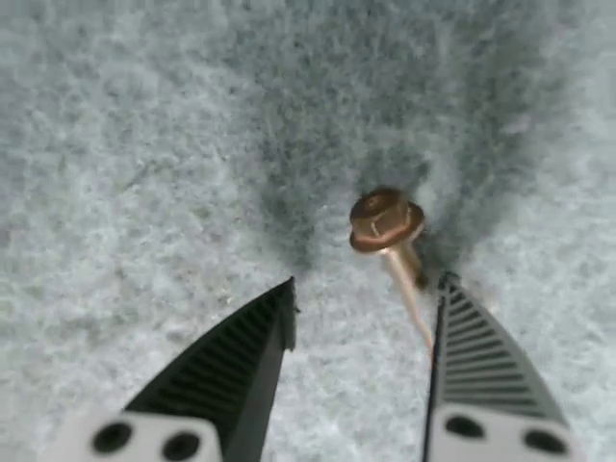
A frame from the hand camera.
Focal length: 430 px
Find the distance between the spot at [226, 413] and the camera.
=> The depth is 8.4cm.
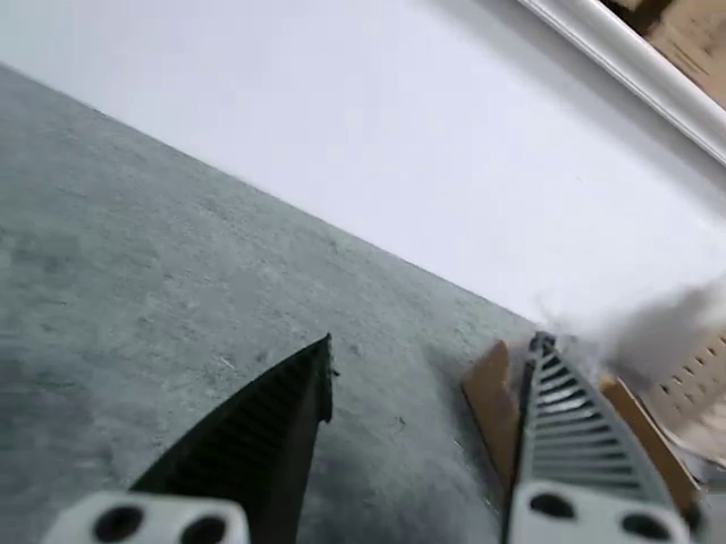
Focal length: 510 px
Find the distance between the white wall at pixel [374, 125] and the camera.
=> The depth is 43.7cm.
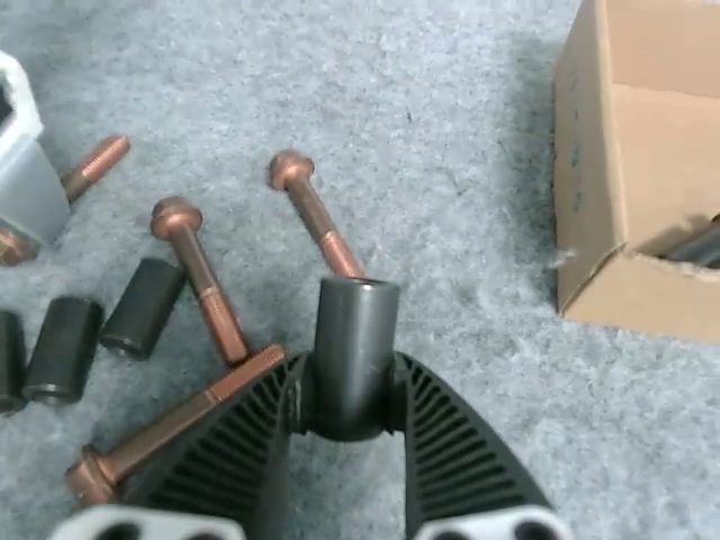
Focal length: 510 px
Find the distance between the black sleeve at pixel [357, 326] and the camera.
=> The depth is 12.3cm.
